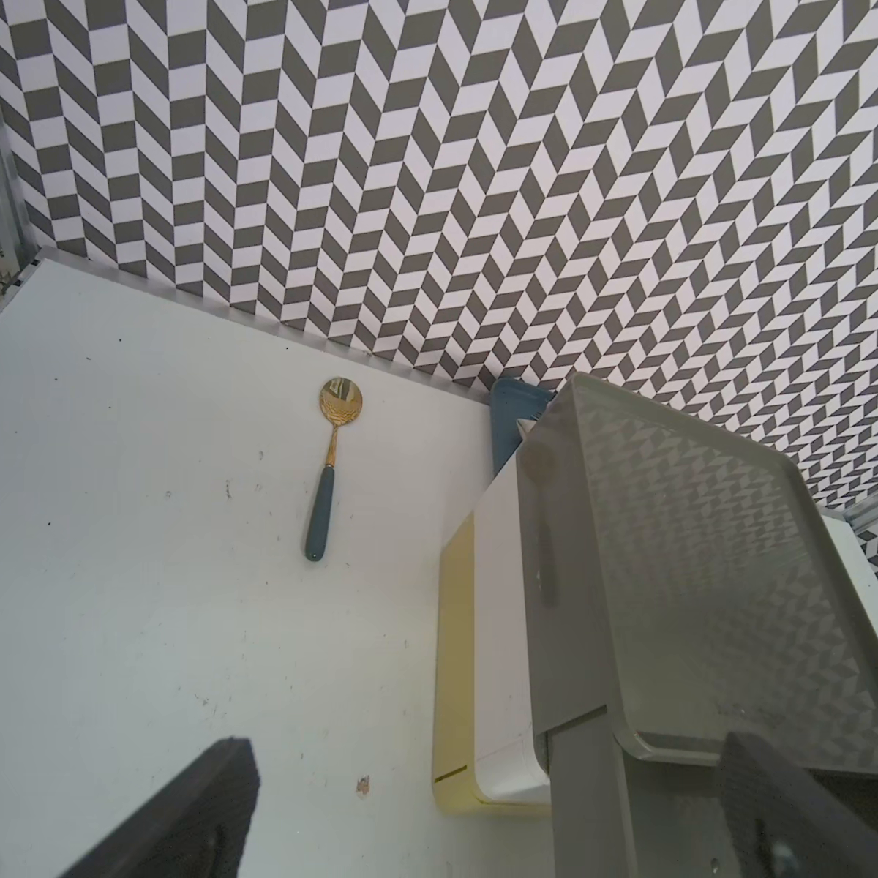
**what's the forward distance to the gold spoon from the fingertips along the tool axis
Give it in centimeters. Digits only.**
39.9

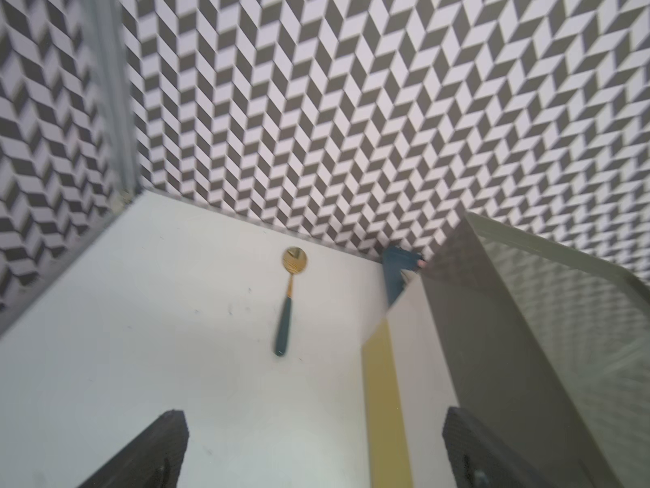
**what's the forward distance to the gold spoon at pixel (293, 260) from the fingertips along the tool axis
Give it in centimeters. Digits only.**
34.5

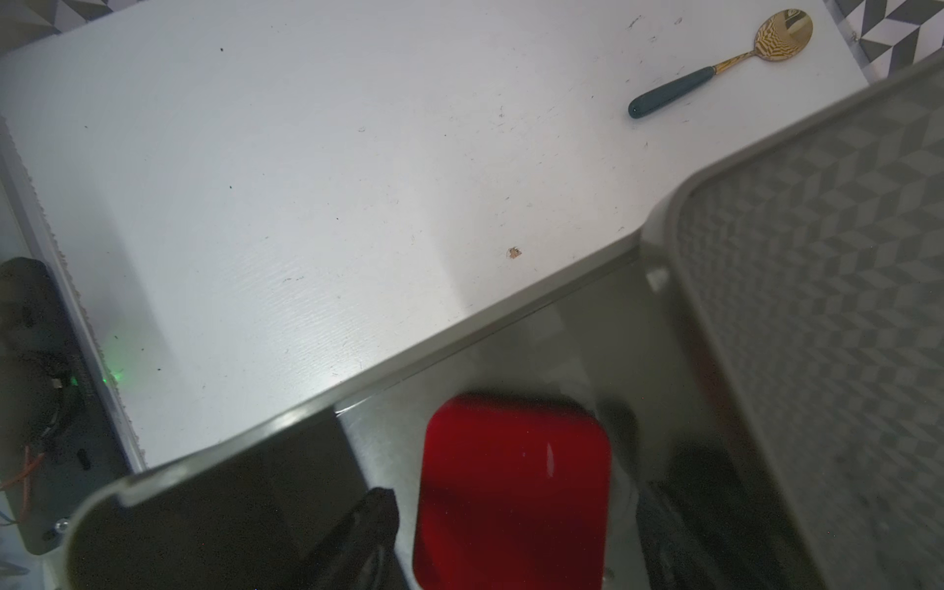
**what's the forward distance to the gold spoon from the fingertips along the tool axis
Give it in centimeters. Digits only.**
31.3

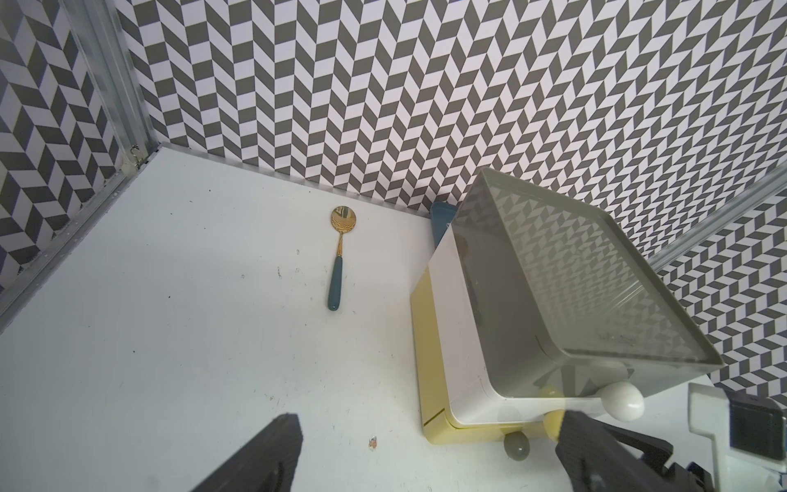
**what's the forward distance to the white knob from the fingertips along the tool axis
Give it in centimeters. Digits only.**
8.9

